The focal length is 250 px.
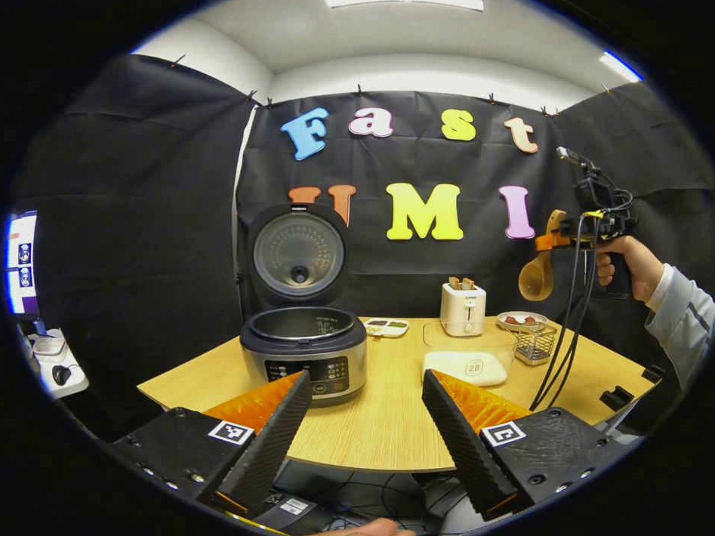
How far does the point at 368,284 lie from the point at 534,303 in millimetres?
757

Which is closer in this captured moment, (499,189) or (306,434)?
(306,434)

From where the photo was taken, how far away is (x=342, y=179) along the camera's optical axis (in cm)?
100.0

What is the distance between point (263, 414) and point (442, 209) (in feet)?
3.317

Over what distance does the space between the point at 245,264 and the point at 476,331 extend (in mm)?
1003

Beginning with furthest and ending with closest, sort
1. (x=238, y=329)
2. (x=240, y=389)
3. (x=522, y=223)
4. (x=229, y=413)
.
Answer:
(x=238, y=329), (x=522, y=223), (x=240, y=389), (x=229, y=413)

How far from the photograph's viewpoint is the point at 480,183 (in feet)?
2.963

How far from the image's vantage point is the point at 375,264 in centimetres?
98.9

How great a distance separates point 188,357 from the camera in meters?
0.789

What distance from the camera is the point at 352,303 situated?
100.3 cm

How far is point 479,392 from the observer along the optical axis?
0.102 meters

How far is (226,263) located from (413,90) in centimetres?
139.1

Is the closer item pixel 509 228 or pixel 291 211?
pixel 291 211

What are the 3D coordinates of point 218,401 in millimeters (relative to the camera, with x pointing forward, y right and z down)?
(318, -259, 269)

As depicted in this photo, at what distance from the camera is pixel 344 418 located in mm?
316

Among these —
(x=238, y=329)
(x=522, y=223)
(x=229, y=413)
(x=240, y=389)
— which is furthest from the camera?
(x=238, y=329)

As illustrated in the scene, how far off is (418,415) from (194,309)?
972 millimetres

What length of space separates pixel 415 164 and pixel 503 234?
1.716 ft

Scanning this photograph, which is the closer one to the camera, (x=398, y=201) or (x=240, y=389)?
(x=240, y=389)

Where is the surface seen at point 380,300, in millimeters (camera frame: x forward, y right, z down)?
(990, 93, 152)

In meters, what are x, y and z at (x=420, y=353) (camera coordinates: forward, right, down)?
(0.558, 0.157, 0.246)

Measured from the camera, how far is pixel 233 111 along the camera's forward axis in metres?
0.875

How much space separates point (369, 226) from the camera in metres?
0.987
